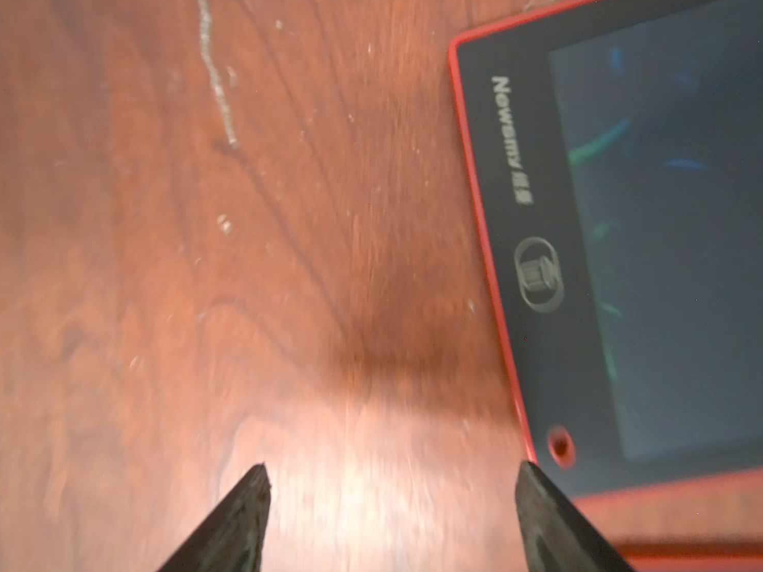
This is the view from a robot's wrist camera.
Straight-line distance, gripper fingertips to the red-framed writing tablet seen at column 718, row 225? Roughly is fine.

about 5 inches

